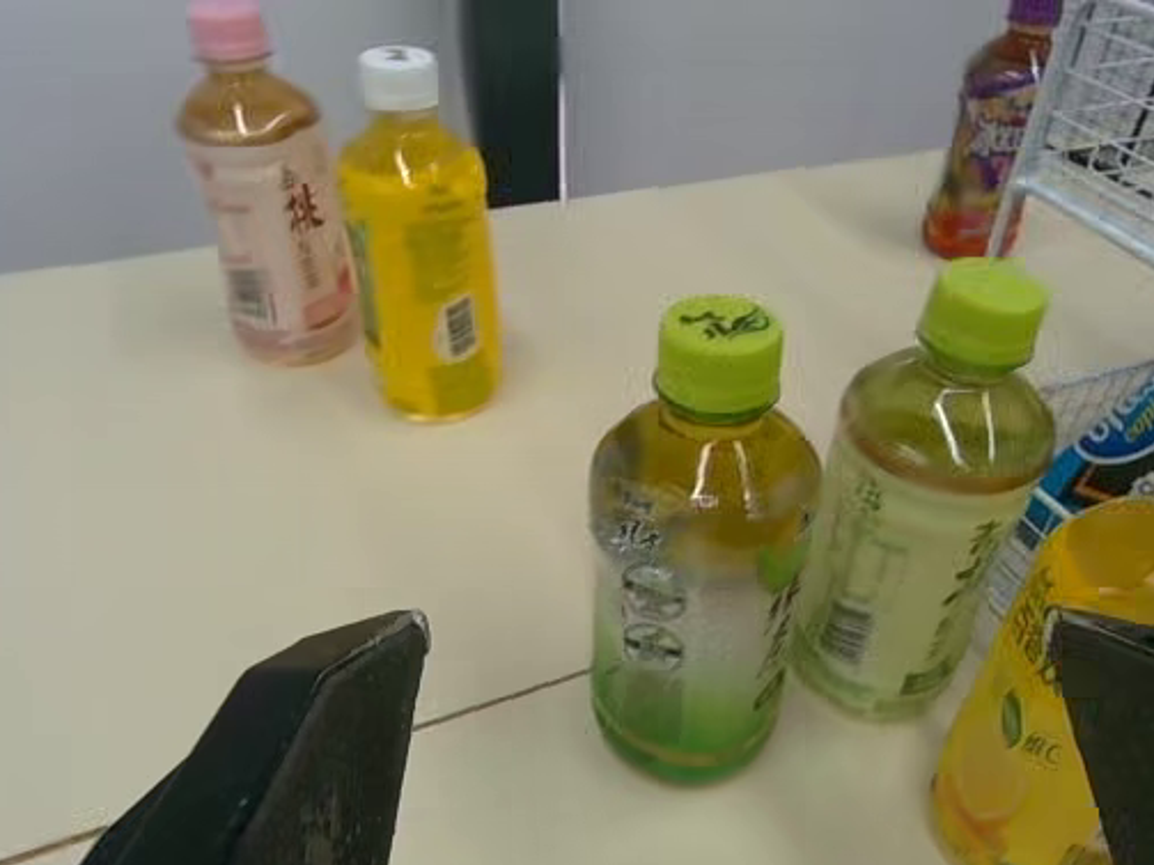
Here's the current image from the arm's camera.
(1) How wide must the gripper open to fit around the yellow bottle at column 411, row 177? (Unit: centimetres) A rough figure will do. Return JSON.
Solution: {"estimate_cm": 6}
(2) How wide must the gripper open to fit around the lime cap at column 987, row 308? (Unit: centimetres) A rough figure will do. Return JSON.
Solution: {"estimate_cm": 3}
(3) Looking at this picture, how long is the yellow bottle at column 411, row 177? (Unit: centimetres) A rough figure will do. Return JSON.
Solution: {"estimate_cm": 15}
